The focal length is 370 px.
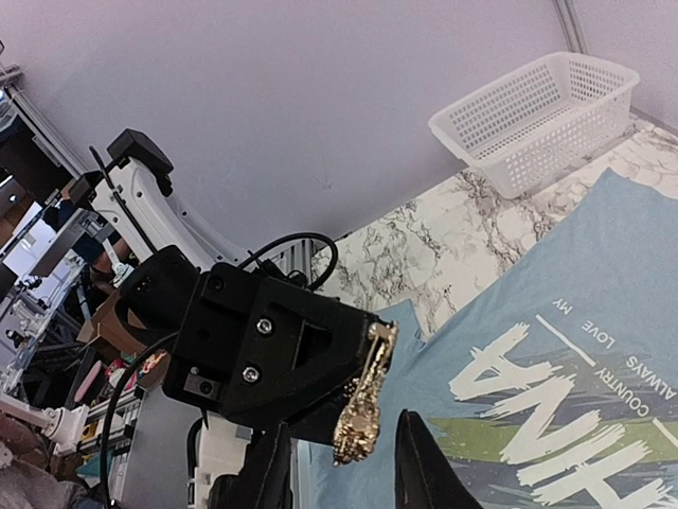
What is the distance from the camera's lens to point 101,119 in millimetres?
603

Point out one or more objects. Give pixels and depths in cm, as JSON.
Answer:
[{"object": "brooch", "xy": [360, 408], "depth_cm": 8.2}, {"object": "shirt", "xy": [593, 265], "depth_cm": 37.3}]

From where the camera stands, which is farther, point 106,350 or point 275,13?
point 106,350

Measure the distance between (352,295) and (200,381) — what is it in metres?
0.46

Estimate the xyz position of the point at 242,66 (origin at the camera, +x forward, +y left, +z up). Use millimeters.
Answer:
(586, 158, 332)

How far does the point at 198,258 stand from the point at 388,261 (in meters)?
0.37

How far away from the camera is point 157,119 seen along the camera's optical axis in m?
0.62

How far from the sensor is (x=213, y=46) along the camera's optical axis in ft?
1.83

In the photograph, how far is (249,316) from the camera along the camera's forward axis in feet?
0.54

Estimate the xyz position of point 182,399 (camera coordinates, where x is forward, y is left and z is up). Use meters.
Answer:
(0.154, 0.070, -0.070)

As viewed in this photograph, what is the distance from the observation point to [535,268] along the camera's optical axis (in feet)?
1.40

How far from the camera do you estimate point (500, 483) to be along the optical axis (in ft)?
0.92

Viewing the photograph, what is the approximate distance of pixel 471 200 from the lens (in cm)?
59.3

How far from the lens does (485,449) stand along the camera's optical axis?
0.31 meters

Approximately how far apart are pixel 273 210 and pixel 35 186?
2.057 ft

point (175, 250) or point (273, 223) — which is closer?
point (175, 250)

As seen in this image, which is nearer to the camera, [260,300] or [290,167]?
[260,300]

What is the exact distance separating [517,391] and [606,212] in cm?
28.3
